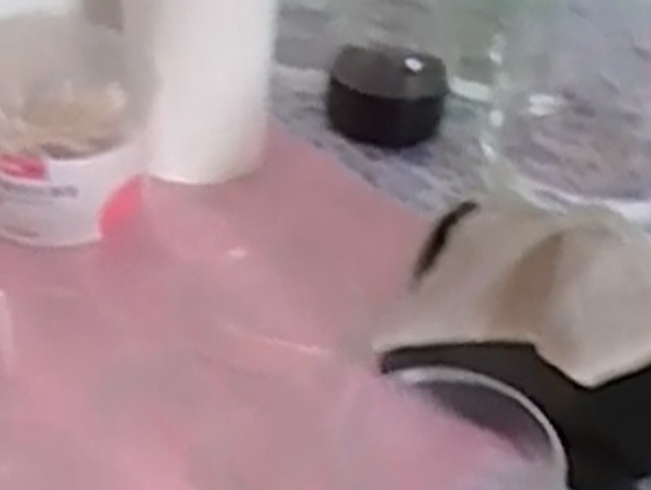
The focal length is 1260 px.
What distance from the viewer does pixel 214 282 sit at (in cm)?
58.8

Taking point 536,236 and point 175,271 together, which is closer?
point 536,236

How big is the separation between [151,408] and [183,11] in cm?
21.9

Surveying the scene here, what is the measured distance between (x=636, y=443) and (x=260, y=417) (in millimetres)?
160

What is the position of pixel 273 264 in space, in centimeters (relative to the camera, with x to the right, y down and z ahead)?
(-2.5, 0.9, 60.3)

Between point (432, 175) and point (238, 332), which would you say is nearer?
point (238, 332)

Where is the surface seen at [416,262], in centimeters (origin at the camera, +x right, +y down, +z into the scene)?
(4.1, 0.8, 57.1)

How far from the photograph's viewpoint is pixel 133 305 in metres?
0.578

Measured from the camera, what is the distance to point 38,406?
0.521 m

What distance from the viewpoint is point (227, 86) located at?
0.701m

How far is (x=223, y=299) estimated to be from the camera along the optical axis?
1.895 feet

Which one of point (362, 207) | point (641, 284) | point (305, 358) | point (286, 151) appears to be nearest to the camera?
point (641, 284)

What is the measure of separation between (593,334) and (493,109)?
29.0cm

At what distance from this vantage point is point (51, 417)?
51.9 centimetres

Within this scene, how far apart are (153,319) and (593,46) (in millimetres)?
456

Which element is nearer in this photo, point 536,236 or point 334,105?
point 536,236

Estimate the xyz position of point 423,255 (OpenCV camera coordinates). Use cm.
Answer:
(4.4, 0.5, 56.4)

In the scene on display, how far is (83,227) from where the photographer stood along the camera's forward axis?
2.055 feet

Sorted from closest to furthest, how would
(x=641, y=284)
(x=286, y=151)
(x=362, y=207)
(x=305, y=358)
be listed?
(x=641, y=284), (x=305, y=358), (x=362, y=207), (x=286, y=151)

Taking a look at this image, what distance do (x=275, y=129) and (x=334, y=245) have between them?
0.156 meters

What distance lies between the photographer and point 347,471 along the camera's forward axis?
20.42 inches

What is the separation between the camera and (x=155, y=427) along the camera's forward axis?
1.726 feet

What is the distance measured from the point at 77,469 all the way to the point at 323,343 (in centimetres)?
12.2
